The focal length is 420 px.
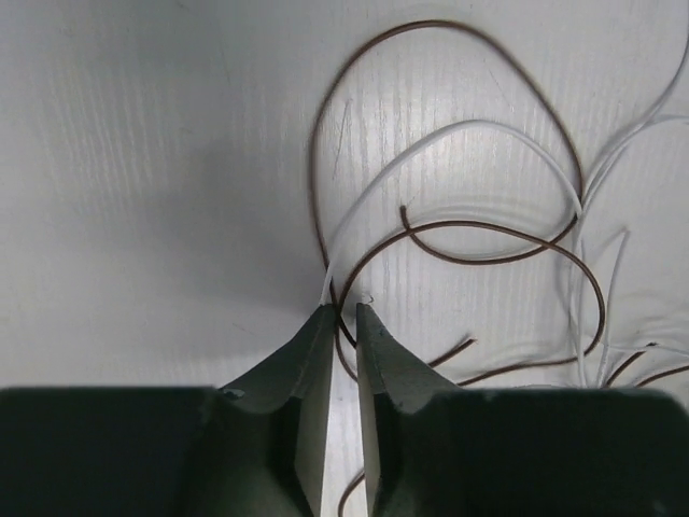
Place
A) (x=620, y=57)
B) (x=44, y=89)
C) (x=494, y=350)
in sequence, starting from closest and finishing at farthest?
(x=44, y=89)
(x=620, y=57)
(x=494, y=350)

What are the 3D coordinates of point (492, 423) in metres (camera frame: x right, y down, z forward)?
(0.011, 0.012, 0.032)

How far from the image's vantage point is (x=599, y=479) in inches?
1.16

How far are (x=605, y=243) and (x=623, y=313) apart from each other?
3.5 centimetres

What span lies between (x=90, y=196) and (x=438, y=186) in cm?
10.9

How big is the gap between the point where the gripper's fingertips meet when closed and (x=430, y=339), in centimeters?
3.7

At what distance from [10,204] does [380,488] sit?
131mm

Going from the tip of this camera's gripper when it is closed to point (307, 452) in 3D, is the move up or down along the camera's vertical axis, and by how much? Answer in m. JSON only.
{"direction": "down", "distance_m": 0.018}

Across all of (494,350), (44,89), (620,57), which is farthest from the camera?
(494,350)

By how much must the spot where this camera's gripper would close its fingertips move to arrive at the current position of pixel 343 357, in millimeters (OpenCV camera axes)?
(1, 17, 9)

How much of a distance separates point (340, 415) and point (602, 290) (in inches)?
4.53

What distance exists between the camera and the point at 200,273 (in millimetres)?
139

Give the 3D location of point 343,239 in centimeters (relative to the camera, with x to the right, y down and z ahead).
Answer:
(-0.1, -0.9, 14.3)

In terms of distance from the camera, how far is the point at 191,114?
122 mm

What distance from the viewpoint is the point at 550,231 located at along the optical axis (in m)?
0.153

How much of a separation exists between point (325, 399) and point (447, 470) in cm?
9.2

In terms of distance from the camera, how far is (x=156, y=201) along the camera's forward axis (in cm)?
12.9

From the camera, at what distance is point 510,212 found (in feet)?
0.487

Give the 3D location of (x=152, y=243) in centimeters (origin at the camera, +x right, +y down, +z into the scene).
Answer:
(-6.2, -0.7, 13.4)

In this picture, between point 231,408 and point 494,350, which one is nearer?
point 231,408

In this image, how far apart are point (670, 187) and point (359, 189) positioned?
11.7cm

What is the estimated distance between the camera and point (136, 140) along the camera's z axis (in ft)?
0.402

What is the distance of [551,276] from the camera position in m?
0.160

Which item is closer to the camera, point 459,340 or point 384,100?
point 384,100

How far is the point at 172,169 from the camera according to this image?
0.416 ft

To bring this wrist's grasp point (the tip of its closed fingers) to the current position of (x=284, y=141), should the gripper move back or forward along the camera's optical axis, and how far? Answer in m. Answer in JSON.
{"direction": "back", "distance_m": 0.021}

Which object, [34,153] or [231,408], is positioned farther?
[34,153]
